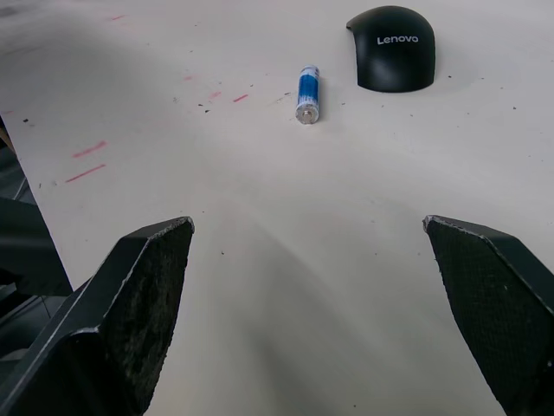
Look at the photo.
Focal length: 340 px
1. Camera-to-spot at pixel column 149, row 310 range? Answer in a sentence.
From where the picture was taken, the spot at pixel column 149, row 310 is about 6.9 cm away.
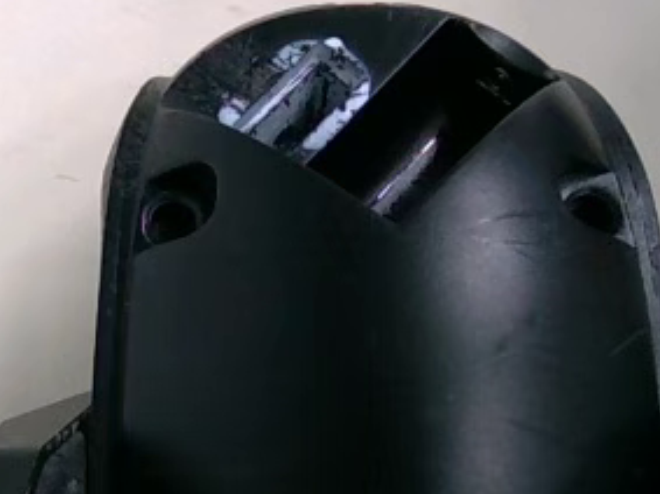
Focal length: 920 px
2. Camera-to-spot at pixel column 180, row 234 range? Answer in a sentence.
From where the picture was taken, the spot at pixel column 180, row 234 is about 9.0 cm away.
